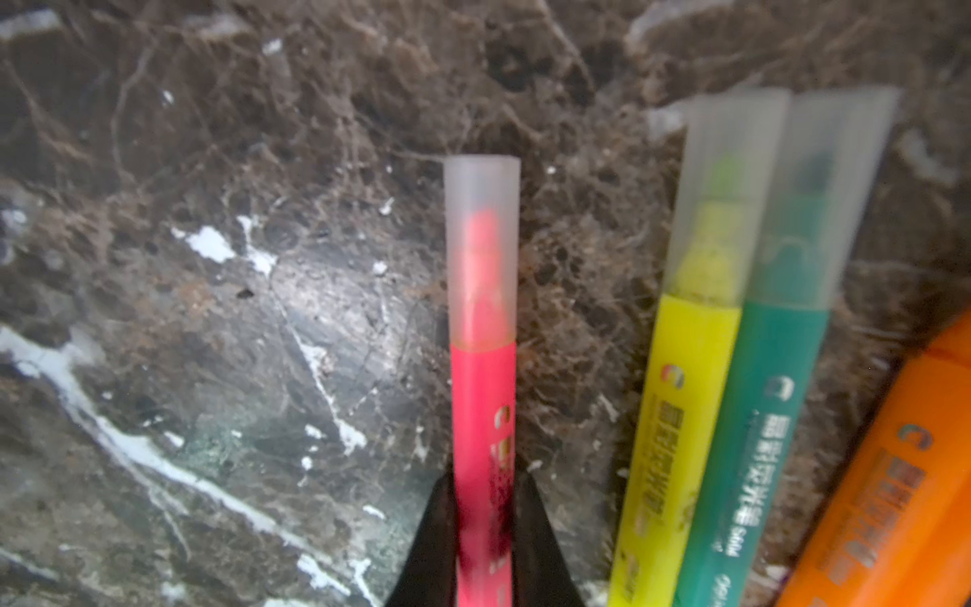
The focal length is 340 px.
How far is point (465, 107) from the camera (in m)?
0.071
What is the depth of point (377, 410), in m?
0.092
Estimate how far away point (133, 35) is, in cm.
7.0
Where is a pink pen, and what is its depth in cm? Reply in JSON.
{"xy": [490, 489], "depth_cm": 8.0}
